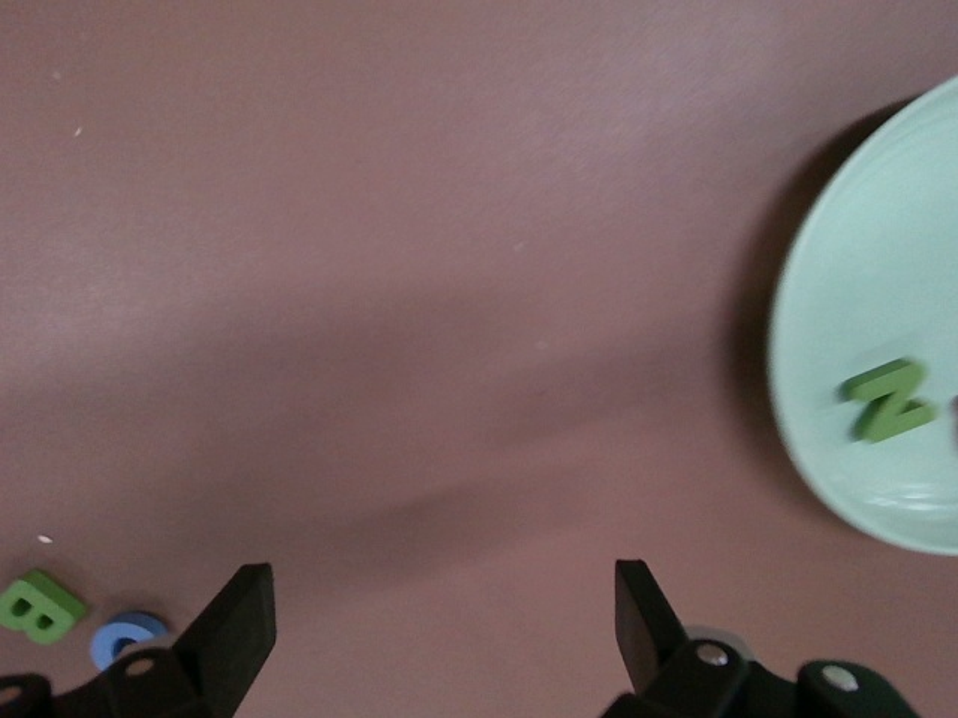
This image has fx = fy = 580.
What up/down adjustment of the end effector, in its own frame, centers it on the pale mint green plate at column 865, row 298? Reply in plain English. The up/down move of the end effector in its own frame that lines it up with the pale mint green plate at column 865, row 298 is 7.7 cm up.
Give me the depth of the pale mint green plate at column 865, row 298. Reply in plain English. The pale mint green plate at column 865, row 298 is at a depth of 24.1 cm.
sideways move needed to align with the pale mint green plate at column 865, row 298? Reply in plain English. I need to move sideways to line up with the pale mint green plate at column 865, row 298, and the move is 17.3 cm right.
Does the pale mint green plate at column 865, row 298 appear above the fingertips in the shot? Yes.
